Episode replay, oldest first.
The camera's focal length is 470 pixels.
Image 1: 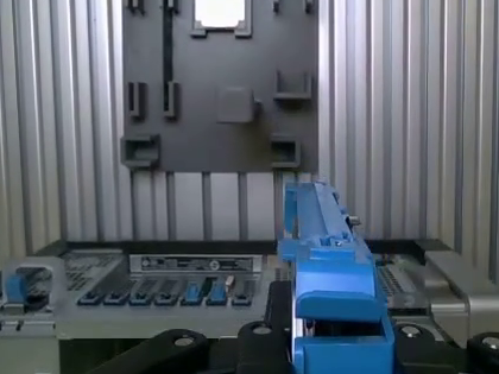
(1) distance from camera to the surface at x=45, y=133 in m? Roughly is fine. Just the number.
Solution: 0.51
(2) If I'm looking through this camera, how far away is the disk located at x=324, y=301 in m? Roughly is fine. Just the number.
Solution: 0.11
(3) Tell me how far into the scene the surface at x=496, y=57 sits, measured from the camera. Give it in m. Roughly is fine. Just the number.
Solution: 0.49
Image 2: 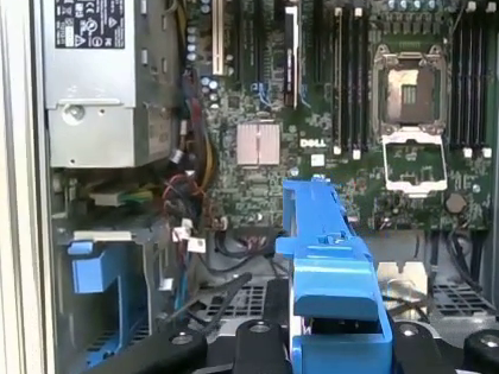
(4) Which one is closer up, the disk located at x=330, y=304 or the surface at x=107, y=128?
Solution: disk located at x=330, y=304
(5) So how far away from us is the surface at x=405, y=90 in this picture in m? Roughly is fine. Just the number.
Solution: 0.48
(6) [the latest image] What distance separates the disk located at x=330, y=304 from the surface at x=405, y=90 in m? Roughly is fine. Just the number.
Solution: 0.42
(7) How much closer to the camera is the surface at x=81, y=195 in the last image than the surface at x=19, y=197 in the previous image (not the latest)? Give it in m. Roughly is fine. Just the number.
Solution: 0.12
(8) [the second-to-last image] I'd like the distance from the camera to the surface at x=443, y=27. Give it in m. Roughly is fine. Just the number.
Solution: 0.49
